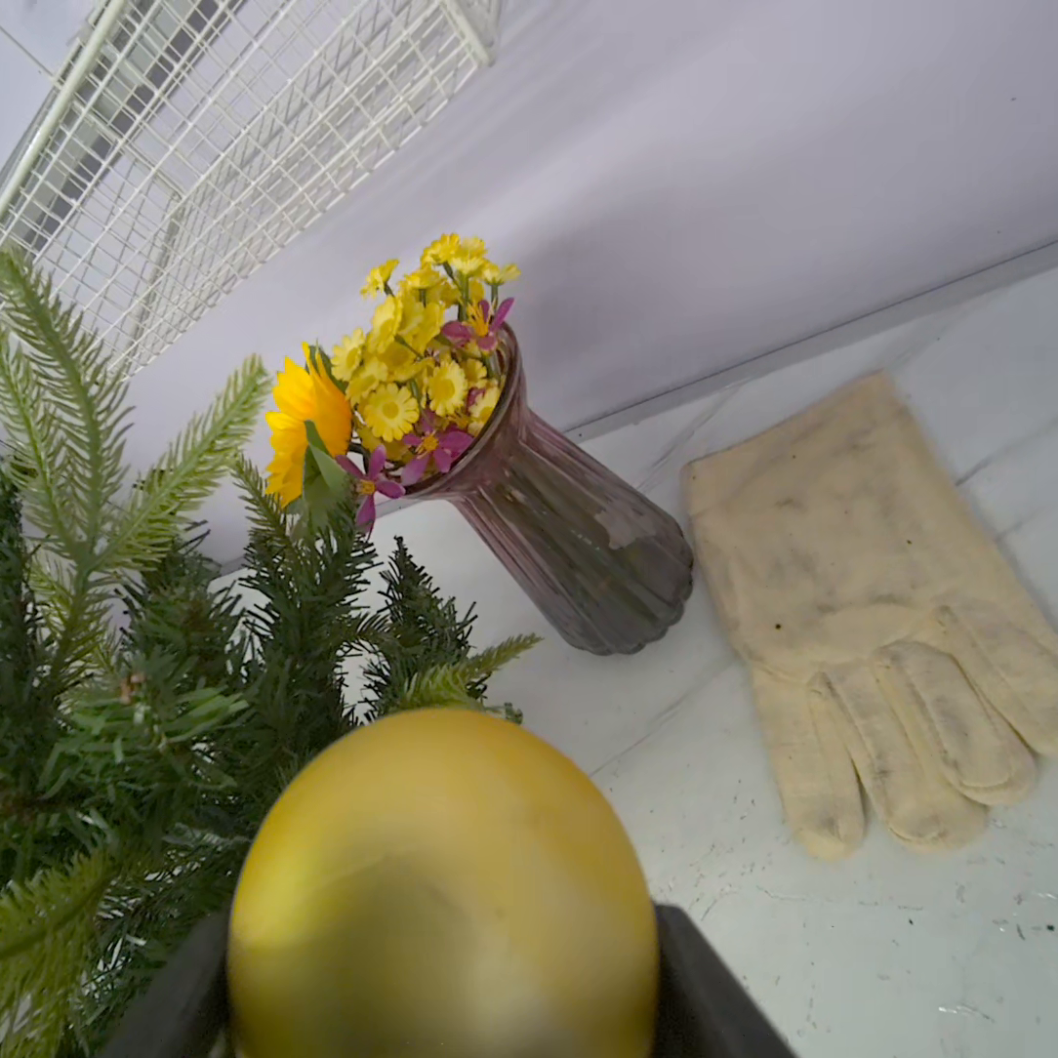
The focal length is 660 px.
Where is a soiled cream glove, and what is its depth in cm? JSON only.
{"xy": [892, 636], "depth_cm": 33.7}
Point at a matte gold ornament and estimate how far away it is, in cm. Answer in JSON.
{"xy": [443, 913], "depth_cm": 7.8}
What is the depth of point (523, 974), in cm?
7.6
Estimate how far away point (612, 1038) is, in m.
0.078
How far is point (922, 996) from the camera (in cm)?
28.2
